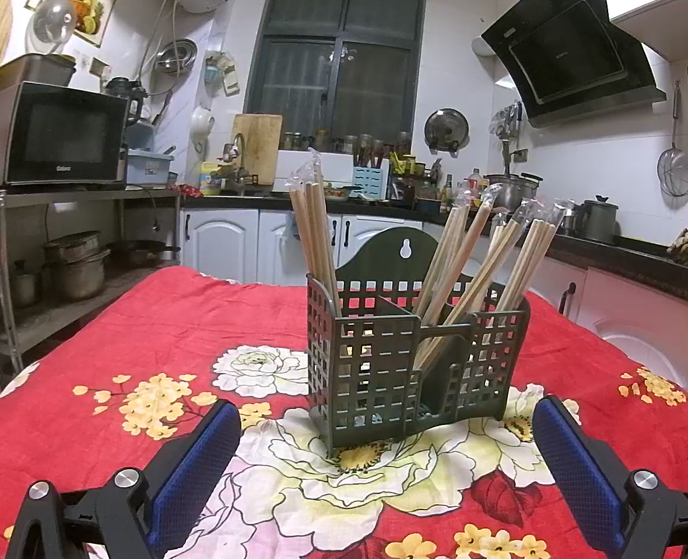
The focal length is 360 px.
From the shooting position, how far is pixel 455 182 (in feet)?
7.344

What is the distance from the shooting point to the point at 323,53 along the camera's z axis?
2.228 m

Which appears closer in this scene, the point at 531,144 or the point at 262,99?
the point at 531,144

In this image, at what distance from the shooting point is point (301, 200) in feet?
0.886

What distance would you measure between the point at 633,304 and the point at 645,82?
3.059ft

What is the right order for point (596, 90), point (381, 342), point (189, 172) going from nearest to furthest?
point (381, 342) < point (596, 90) < point (189, 172)

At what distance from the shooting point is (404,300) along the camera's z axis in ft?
1.045

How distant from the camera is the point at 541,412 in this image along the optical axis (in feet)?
0.303

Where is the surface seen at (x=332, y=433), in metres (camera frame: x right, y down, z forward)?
(-0.010, 0.110, 0.242)

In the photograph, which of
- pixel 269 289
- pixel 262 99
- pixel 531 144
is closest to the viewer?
pixel 269 289

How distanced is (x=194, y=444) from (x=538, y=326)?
1.899ft

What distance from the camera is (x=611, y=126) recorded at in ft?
3.476

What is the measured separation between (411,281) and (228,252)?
5.224 feet

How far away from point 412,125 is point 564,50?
1244mm

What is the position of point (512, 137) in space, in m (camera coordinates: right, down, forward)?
(1.000, -0.887, 1.901)

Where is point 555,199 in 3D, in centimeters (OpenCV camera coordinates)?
(100.4, -40.8, 148.5)

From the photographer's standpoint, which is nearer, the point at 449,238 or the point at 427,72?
the point at 449,238

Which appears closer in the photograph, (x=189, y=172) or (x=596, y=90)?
(x=596, y=90)

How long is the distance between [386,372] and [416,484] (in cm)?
8.2

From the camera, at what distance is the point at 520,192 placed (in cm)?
136.1

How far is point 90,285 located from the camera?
979 millimetres

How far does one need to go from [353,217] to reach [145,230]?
43.22 inches

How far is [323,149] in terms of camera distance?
226.4cm
